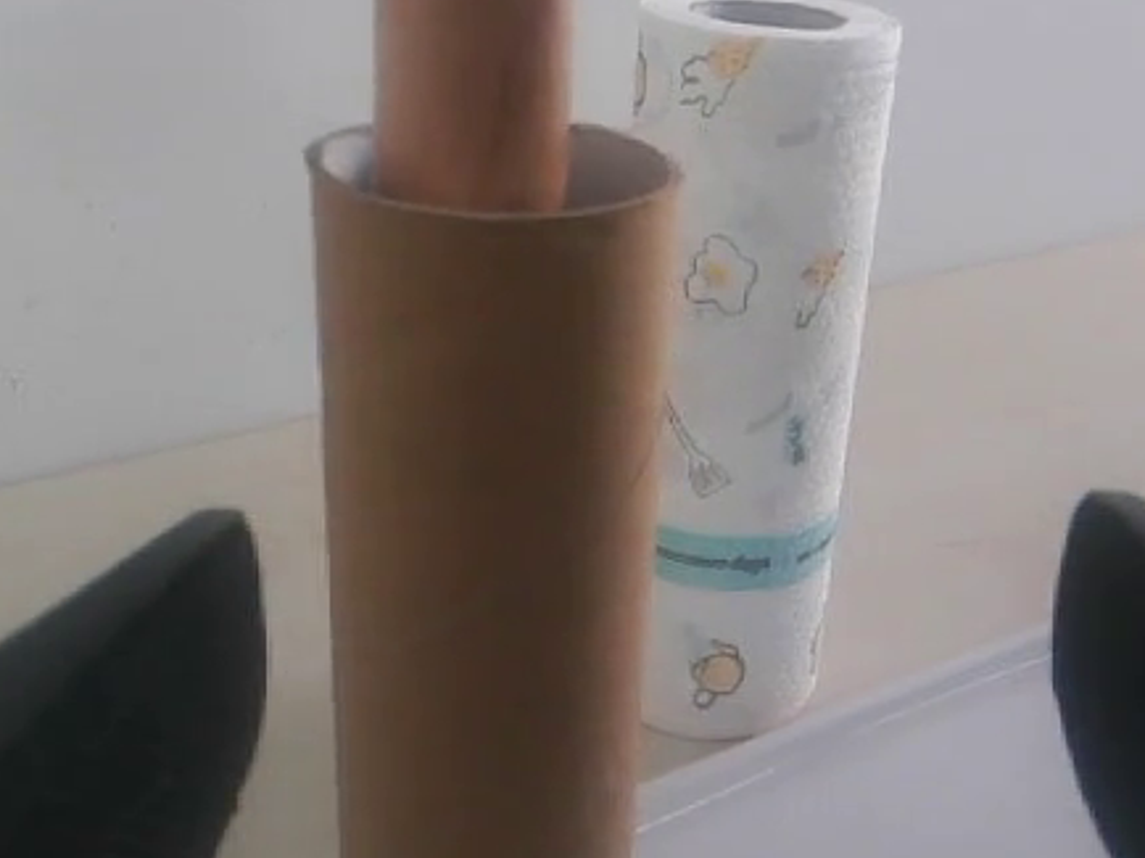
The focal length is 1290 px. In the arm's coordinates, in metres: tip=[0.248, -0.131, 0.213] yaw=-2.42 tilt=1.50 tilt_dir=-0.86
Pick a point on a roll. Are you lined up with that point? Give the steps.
Roll: pixel (774, 339)
Going straight down, the gripper lands: below the picture
Gap right in the picture ~ 0.041 m
Gap up in the picture ~ 0.258 m
Picture right, in the arm's axes = (cos(yaw), sin(yaw)) = (cos(-2.42), sin(-2.42)) = (-0.751, -0.661)
Picture up, in the arm's axes = (-sin(yaw), cos(yaw)) = (0.661, -0.751)
Move = gap right * picture right + gap up * picture up = 0.041 * (-0.751, -0.661) + 0.258 * (0.661, -0.751) = (0.140, -0.221) m
New position = tip + move = (0.248, -0.131) + (0.140, -0.221) = (0.388, -0.352) m
Length of the move = sqrt(0.140**2 + (-0.221)**2) = 0.262 m
Lined up (within 0.02 m)? 0.262 >= 0.02, so no
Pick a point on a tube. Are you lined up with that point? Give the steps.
Tube: pixel (497, 576)
Going straight down, the gripper lands: below the picture
Gap right in the picture ~ -0.021 m
Gap up in the picture ~ 0.043 m
Picture right, in the arm's axes = (cos(yaw), sin(yaw)) = (cos(-2.42), sin(-2.42)) = (-0.751, -0.661)
Picture up, in the arm's axes = (-sin(yaw), cos(yaw)) = (0.661, -0.751)
Move = gap right * picture right + gap up * picture up = -0.021 * (-0.751, -0.661) + 0.043 * (0.661, -0.751) = (0.044, -0.018) m
New position = tip + move = (0.248, -0.131) + (0.044, -0.018) = (0.292, -0.149) m
Length of the move = sqrt(0.044**2 + (-0.018)**2) = 0.048 m
Lined up (within 0.02 m)? 0.048 >= 0.02, so no
